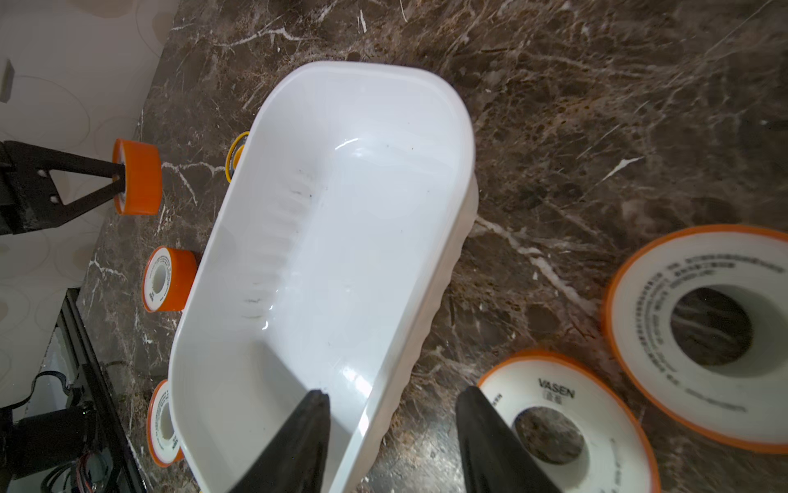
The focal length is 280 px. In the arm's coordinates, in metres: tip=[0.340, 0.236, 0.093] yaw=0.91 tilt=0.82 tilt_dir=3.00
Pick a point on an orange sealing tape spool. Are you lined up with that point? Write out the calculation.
Orange sealing tape spool: at (170, 269)
Spot straight below the gripper: (458, 365)
Error right in the image ~ -0.317 m
Error up in the image ~ 0.071 m
Image right, in the arm's axes = (cos(yaw), sin(yaw)) = (cos(0.91), sin(0.91)) = (0.614, 0.790)
Image up, in the arm's axes = (-sin(yaw), cos(yaw)) = (-0.790, 0.614)
Move = error right * image right + error up * image up = -0.317 * (0.614, 0.790) + 0.071 * (-0.790, 0.614) = (-0.251, -0.207) m
Goal = tip + move = (0.340, 0.236) + (-0.251, -0.207) = (0.089, 0.029) m
Distance to move = sqrt((-0.251)**2 + (-0.207)**2) = 0.325 m
Lined up (within 0.02 m)? 0.325 >= 0.02, so no
